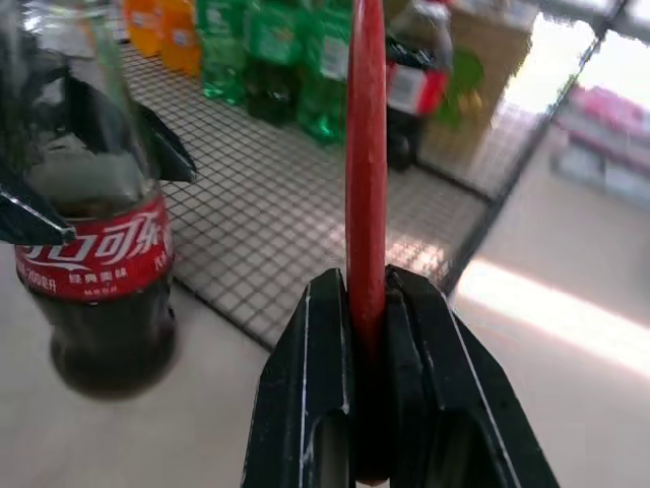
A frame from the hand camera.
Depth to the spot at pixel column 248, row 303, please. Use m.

0.240 metres.

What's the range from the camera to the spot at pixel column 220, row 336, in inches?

Somewhere near 8.7 inches.

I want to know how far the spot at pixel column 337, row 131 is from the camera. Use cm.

Somewhere near 38.6 centimetres.

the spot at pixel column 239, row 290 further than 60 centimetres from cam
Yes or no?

No

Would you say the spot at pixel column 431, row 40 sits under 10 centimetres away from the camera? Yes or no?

No

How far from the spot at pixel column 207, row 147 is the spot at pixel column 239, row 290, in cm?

approx 16.8 centimetres

